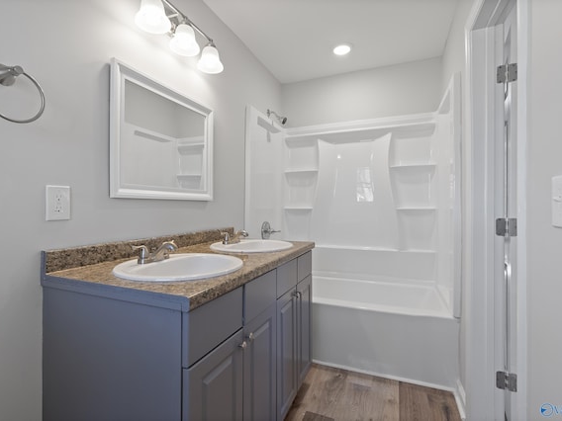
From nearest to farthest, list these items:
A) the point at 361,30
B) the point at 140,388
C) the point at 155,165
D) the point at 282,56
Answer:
the point at 140,388 → the point at 155,165 → the point at 361,30 → the point at 282,56

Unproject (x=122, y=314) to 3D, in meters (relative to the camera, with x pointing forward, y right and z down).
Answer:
(0.86, -0.48, 0.31)

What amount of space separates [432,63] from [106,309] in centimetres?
309

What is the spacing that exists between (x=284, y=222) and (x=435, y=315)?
67.1 inches

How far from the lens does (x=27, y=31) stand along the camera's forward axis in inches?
37.7

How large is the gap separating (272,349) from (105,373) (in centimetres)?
71

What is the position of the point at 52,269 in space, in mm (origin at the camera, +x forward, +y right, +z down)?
(1005, -808, 208)

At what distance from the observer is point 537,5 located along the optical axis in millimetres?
795

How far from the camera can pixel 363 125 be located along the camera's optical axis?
9.43 ft

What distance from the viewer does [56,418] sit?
3.21ft

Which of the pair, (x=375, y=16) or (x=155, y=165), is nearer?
(x=155, y=165)

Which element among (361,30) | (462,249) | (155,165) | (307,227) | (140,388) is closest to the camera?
(140,388)

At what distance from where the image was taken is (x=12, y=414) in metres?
0.93

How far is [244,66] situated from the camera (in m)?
2.40

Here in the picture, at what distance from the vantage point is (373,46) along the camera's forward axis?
2440mm

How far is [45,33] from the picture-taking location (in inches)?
39.5

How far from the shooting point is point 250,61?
2.50 metres

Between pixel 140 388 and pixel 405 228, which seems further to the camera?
pixel 405 228

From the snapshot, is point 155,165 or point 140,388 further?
point 155,165

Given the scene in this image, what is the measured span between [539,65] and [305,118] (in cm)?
246

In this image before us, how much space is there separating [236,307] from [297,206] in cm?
223

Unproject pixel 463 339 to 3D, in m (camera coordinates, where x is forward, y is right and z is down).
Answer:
(1.74, 1.07, 0.76)

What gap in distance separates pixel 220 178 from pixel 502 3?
1737 mm
